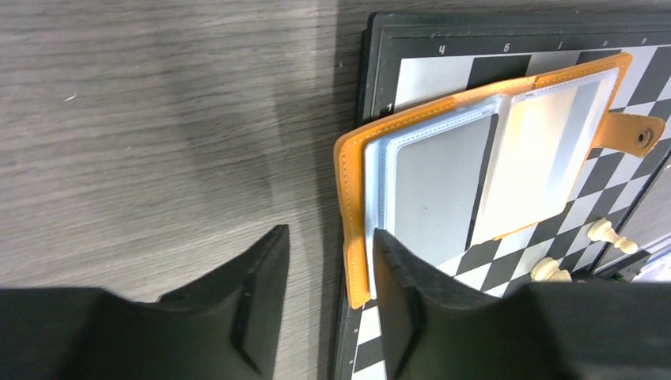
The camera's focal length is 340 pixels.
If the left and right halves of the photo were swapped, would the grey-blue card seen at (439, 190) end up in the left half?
Yes.

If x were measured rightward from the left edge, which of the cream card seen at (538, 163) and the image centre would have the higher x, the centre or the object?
The object.

